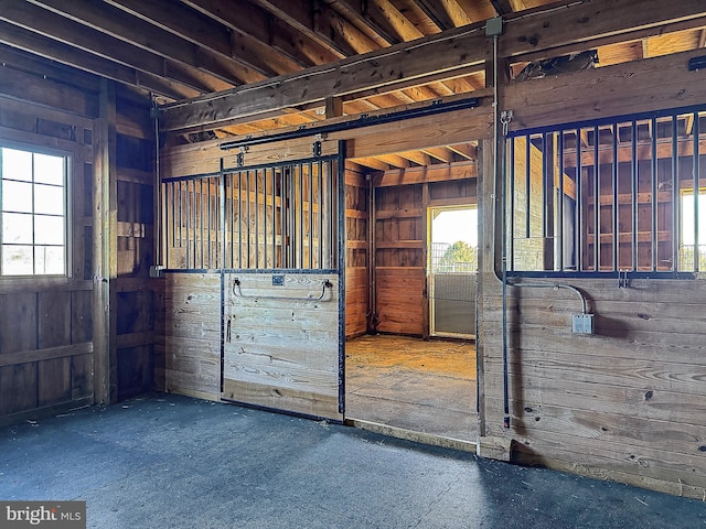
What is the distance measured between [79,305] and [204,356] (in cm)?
107

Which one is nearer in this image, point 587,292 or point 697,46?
point 587,292

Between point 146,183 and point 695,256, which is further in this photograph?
point 146,183

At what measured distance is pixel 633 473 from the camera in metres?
2.44

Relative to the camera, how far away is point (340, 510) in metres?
2.21

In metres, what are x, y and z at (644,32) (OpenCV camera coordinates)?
(1.55, -1.24, 2.52)

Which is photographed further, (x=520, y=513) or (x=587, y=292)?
(x=587, y=292)

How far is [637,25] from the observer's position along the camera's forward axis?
2.45 meters

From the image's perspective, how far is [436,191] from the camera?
6.94 m

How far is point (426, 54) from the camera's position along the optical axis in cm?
305

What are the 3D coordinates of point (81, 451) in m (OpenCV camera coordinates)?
(-1.67, 1.15, 2.91)

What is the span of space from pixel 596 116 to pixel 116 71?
3.44 meters

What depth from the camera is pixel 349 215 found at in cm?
701

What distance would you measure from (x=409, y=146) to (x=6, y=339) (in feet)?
10.4

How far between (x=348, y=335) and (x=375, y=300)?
0.80 meters

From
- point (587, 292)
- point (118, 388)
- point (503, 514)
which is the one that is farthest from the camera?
point (118, 388)

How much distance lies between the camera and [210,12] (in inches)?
109

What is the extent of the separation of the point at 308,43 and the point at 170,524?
318 centimetres

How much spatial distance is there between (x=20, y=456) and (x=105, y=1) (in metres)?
2.74

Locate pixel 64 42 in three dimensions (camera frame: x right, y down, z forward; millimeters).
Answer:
(-1920, -1479, 3154)

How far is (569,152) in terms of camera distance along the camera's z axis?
5.32 meters

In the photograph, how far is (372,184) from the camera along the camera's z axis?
7.32 metres

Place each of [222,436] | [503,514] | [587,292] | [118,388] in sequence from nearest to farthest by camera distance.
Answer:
1. [503,514]
2. [587,292]
3. [222,436]
4. [118,388]
